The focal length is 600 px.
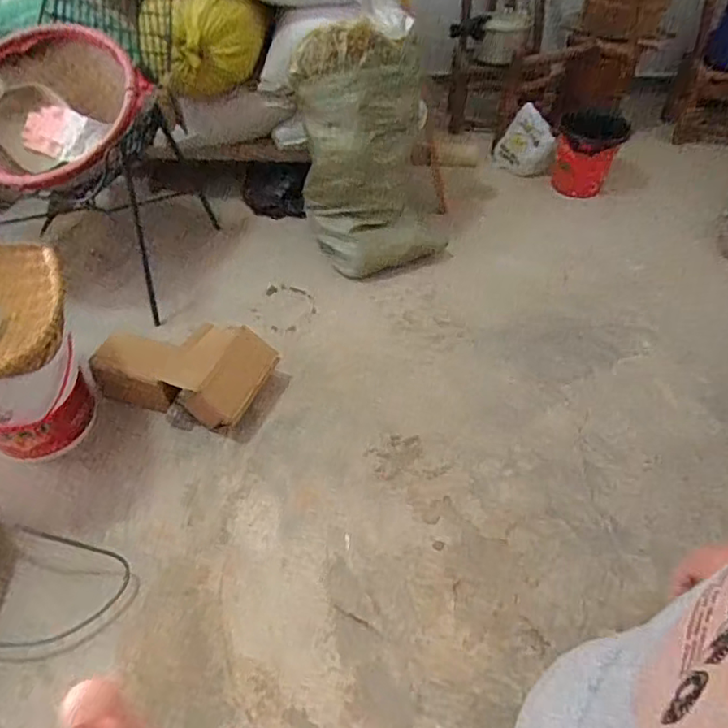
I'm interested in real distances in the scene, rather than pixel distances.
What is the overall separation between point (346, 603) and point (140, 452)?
59.0 cm

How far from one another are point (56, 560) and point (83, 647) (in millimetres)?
207

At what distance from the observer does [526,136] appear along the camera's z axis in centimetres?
219.4

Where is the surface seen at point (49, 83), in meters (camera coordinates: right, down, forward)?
(-0.802, -0.715, 1.455)

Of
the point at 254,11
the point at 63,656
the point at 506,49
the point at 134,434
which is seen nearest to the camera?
the point at 63,656

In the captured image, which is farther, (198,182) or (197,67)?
(198,182)

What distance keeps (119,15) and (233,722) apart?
1.733 m

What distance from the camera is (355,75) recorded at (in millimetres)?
1474

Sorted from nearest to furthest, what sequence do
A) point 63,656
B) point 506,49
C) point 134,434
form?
point 63,656, point 134,434, point 506,49

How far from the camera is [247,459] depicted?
143.9cm

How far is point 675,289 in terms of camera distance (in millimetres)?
1869

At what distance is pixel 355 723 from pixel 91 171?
52.86 inches

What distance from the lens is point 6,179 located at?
55.82 inches

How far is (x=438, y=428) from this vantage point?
1501mm

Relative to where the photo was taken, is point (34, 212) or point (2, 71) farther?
point (34, 212)

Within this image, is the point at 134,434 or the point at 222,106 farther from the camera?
the point at 222,106

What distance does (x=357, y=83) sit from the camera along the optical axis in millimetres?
1494

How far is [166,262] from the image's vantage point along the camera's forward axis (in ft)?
5.634

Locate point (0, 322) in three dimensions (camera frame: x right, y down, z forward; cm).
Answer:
(-77.8, -8.8, 124.2)

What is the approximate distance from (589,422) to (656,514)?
0.271 metres

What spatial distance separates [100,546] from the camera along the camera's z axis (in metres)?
1.235

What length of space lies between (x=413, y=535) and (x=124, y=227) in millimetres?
1350

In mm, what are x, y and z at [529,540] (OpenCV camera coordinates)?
(363, 388, 1352)
